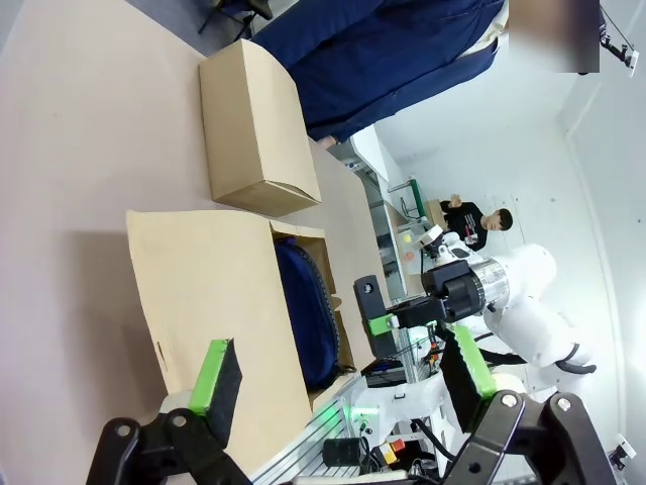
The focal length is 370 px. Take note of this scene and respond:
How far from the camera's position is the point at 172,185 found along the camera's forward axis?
0.417m

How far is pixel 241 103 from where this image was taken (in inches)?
18.28

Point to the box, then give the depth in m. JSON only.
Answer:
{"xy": [211, 294], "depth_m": 0.317}

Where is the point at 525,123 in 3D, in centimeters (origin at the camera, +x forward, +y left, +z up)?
(343.1, -221.7, 135.7)

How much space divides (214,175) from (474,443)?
47.0 cm

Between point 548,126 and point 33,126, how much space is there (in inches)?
173.33

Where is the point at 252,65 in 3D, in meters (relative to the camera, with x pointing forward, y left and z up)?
(0.482, 0.102, 0.266)

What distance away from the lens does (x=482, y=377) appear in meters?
0.103

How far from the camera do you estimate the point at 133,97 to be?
14.77 inches

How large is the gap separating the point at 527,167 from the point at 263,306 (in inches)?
155.24

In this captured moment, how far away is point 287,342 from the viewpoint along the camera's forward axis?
410 mm

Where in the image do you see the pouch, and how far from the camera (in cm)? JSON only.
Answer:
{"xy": [302, 304], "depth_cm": 50.7}

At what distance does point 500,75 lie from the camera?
2791mm

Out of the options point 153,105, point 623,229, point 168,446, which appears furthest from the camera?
point 623,229

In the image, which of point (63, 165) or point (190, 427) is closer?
point (190, 427)

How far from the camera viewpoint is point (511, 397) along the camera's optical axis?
0.090 metres

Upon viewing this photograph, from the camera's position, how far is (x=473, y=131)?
11.722ft

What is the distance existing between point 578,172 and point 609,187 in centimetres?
49.4
